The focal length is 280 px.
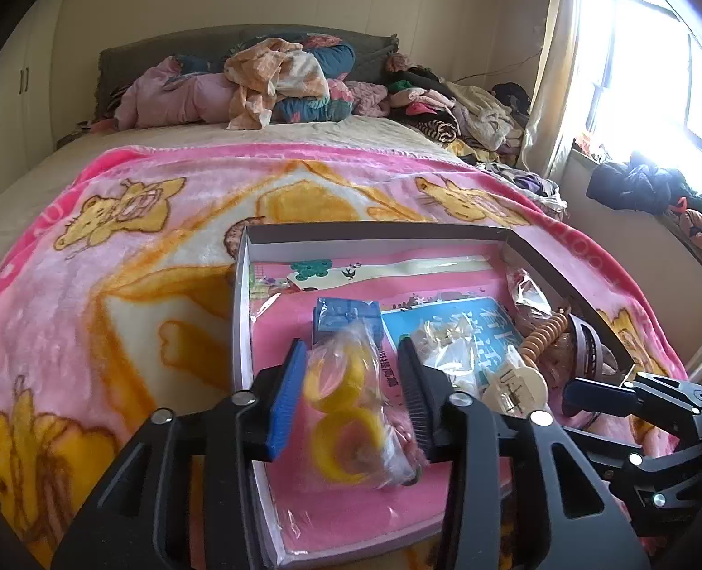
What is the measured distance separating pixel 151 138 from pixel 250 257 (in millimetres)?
904

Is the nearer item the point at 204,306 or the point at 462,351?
the point at 462,351

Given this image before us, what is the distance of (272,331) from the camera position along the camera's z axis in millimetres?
183

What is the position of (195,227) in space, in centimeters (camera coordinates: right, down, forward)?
(-16.8, -6.1, 26.5)

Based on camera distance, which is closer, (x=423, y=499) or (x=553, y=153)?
(x=423, y=499)

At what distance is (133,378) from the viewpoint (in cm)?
12.9

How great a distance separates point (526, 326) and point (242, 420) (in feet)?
0.76

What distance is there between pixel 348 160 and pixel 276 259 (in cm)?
37.3

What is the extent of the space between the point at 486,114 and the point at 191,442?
1.82 metres

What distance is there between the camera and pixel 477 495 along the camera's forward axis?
43 millimetres

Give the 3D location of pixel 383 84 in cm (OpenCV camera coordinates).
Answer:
(21.5, -131.2, 148.4)

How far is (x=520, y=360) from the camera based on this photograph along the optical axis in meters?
0.14

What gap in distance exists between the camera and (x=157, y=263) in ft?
0.70

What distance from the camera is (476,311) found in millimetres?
225

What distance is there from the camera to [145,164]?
1.294 ft

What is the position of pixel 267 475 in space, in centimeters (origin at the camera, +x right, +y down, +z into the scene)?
(-4.1, 9.5, 11.1)

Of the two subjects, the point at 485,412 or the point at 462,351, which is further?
the point at 462,351

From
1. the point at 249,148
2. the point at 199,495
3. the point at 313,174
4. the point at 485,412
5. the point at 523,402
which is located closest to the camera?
the point at 485,412

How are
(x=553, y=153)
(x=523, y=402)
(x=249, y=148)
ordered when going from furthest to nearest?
1. (x=553, y=153)
2. (x=249, y=148)
3. (x=523, y=402)

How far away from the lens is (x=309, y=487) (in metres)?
0.11

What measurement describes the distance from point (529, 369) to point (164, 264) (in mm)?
291

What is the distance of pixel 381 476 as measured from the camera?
10.9cm

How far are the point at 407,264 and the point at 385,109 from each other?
1542 mm
